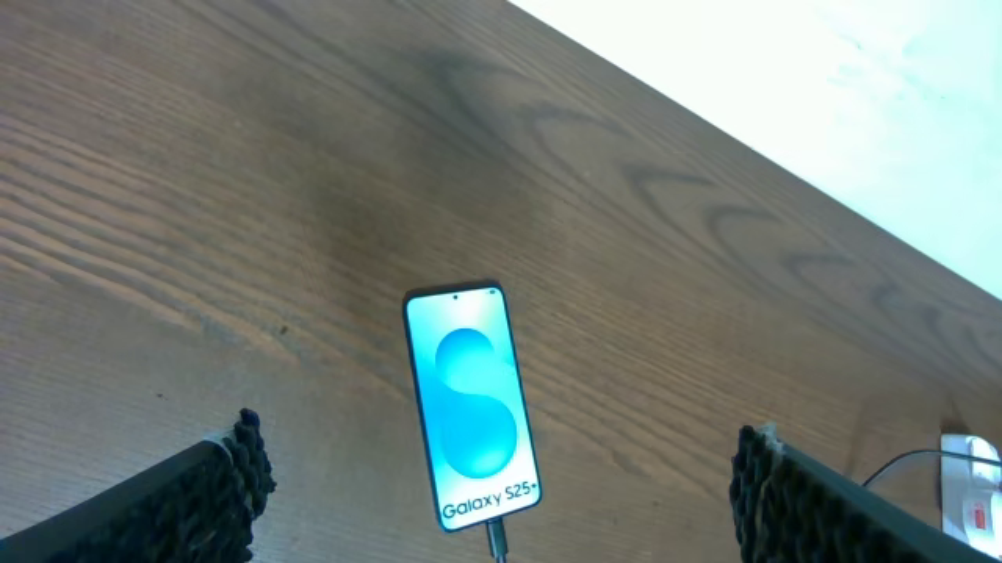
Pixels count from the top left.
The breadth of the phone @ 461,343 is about 7 centimeters.
